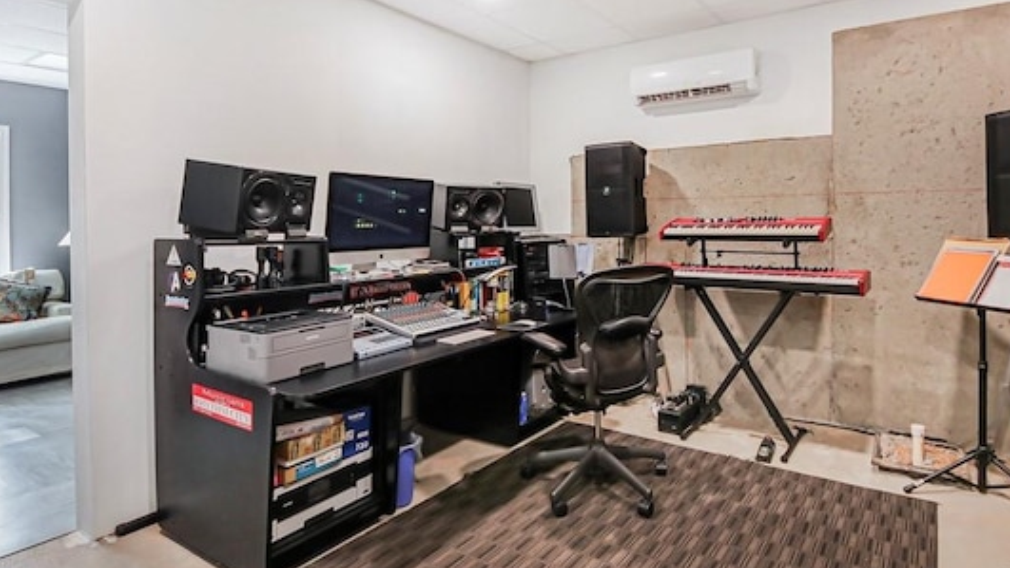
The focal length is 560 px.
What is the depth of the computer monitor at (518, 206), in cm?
398.4
